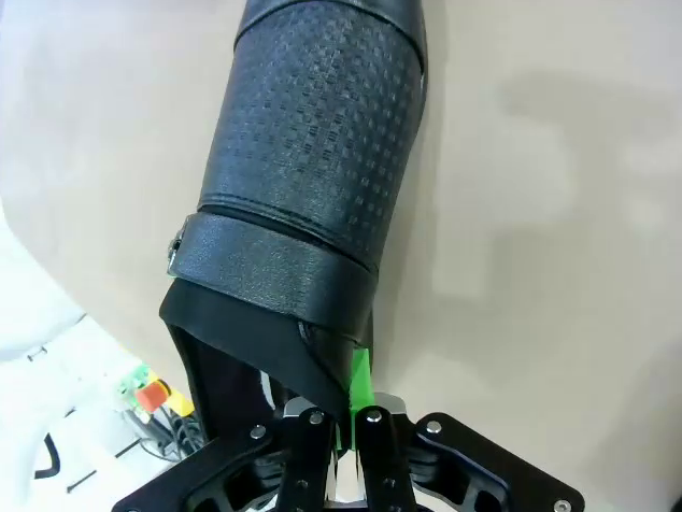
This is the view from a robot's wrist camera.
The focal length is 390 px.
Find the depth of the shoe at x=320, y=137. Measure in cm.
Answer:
11.0cm
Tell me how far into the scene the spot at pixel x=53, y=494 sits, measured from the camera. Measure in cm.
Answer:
163.9cm
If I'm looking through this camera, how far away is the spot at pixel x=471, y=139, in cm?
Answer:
15.5cm
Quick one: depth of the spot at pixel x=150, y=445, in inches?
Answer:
27.2in
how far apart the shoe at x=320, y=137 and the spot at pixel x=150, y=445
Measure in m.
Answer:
0.829m
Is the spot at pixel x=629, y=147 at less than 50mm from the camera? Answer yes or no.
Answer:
no
